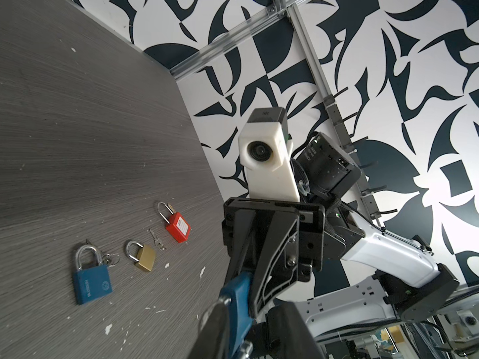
Which side of the red padlock located at (177, 227) are the jaws on in the picture, left or right? Answer: right
Where the red padlock located at (177, 227) currently is, that's where the brass padlock located at (144, 259) should go; what's the move in the camera's left/right, up/down and forward/back directions? Measure in m. Answer: 0.021 right, then 0.032 up, then 0.092 forward
If the gripper stays put, does the small key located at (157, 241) need to shift left to align with it? Return a boolean. Answer: False
